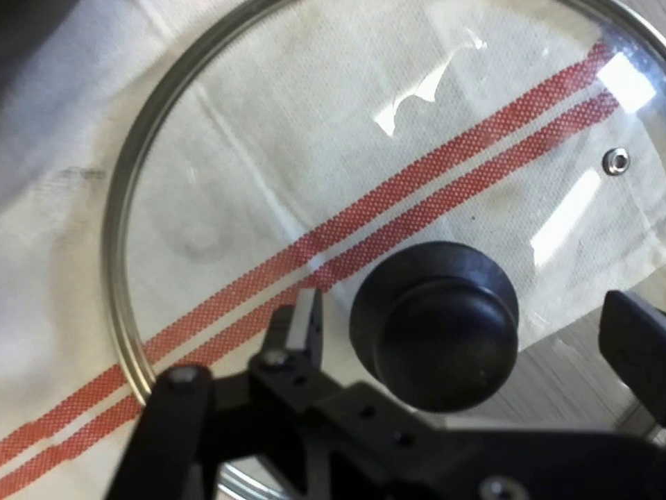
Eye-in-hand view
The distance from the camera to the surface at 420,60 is 18.7 cm.
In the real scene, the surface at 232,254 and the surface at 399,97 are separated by 9.1 cm, point to point.
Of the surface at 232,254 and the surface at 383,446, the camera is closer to the surface at 383,446.
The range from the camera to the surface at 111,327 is 22.0 cm.
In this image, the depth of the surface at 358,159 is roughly 19.8 cm.
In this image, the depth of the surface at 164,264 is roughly 21.2 cm.
